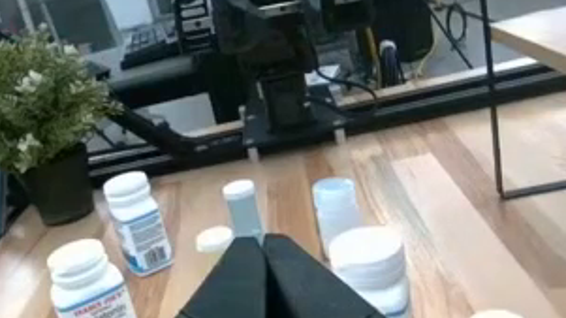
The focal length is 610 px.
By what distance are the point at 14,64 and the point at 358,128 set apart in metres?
0.406

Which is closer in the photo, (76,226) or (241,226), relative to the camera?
(241,226)

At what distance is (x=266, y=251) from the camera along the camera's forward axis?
10.0cm

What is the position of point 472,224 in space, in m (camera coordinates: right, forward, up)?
(0.146, 0.506, -0.052)

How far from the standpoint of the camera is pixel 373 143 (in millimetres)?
718

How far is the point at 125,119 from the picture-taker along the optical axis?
0.714 metres

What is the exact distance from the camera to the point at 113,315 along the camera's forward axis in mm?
410

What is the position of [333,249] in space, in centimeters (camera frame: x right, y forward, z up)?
(2.6, 34.3, -4.9)

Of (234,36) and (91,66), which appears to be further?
(91,66)

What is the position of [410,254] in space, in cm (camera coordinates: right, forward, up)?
(9.5, 48.4, -7.3)

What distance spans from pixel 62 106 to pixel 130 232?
0.644 feet

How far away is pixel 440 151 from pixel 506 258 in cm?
21.3

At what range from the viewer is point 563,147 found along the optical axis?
0.605 meters

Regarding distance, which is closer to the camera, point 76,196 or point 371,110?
point 76,196

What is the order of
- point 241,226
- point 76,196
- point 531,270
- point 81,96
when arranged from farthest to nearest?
1. point 76,196
2. point 81,96
3. point 241,226
4. point 531,270

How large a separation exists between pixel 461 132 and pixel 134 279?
1.264 ft

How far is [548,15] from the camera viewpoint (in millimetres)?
464

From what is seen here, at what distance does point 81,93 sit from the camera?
2.084ft

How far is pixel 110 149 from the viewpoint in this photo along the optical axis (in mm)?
763

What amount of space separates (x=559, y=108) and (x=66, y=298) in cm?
55.2

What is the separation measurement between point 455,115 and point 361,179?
0.185m

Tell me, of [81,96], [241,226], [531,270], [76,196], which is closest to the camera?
[531,270]

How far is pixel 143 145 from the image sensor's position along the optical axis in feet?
2.536
